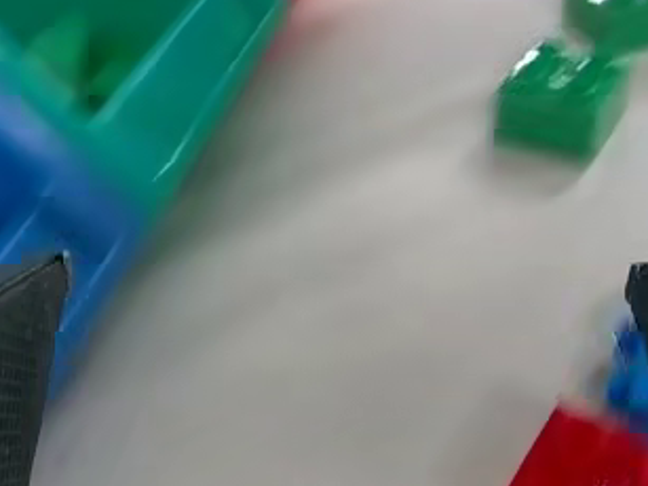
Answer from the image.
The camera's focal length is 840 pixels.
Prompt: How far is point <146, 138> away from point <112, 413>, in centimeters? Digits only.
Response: 7

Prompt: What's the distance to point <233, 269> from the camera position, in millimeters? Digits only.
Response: 240

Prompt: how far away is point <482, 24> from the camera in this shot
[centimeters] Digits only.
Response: 33

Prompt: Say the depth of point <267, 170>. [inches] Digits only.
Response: 11

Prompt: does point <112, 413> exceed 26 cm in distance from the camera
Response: nope

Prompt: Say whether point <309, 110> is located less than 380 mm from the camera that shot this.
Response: yep

